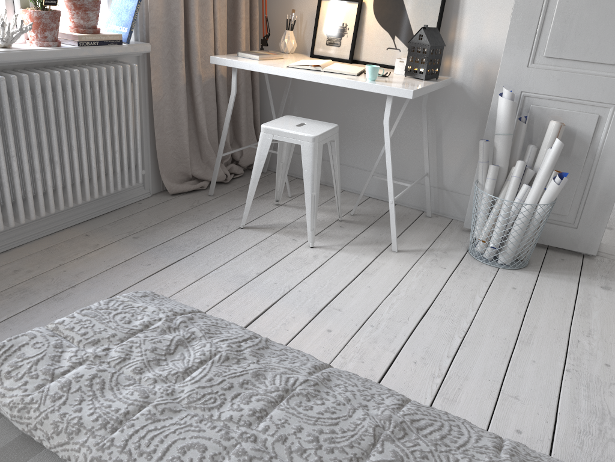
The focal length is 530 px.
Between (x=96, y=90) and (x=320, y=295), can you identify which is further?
(x=96, y=90)

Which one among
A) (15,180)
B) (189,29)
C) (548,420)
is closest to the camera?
(548,420)

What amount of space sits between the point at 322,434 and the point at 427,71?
2210mm

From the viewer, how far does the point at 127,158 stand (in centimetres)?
268

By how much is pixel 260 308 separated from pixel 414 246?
3.24 feet

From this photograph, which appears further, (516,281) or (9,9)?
(516,281)

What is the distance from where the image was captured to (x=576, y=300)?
7.68ft

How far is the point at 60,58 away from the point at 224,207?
1093 mm

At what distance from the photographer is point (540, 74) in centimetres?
251

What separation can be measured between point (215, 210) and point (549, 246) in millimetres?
1797

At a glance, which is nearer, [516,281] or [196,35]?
[516,281]

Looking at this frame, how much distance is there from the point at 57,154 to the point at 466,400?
188 cm

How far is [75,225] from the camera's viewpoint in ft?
8.44

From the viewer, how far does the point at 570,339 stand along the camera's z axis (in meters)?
2.04

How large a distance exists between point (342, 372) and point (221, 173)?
2.43m

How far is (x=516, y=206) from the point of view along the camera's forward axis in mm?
2504

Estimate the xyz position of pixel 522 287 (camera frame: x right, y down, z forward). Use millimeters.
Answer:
(964, 262, 2385)

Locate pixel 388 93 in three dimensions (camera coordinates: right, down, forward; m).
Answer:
(0.35, -0.59, 2.33)

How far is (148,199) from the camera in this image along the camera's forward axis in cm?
294

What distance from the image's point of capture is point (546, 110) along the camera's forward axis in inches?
101

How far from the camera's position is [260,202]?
10.0ft

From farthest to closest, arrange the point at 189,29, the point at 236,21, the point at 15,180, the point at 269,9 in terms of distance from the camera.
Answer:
the point at 269,9 > the point at 236,21 > the point at 189,29 > the point at 15,180

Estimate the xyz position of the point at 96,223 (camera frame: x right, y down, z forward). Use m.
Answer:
(-1.03, -0.03, 2.61)
